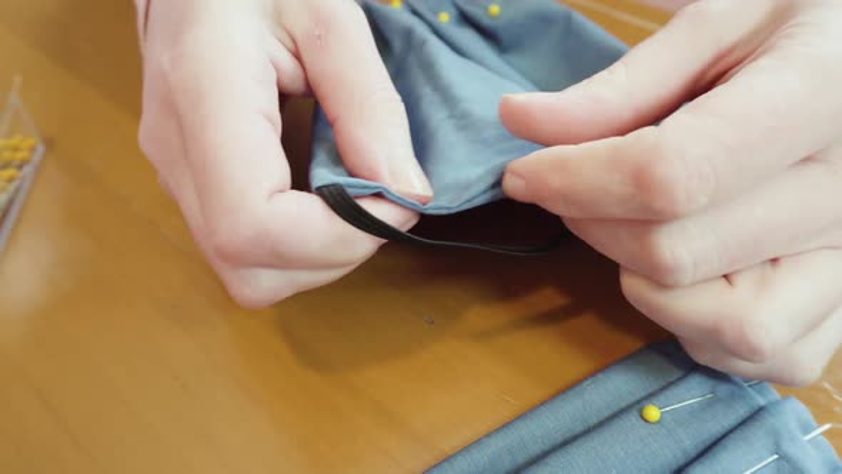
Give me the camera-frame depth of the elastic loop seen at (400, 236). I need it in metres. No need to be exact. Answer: 0.21 m
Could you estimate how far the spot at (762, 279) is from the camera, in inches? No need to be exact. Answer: 8 in
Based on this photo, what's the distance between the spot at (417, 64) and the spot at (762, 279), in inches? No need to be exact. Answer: 4 in
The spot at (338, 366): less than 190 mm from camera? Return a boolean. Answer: False
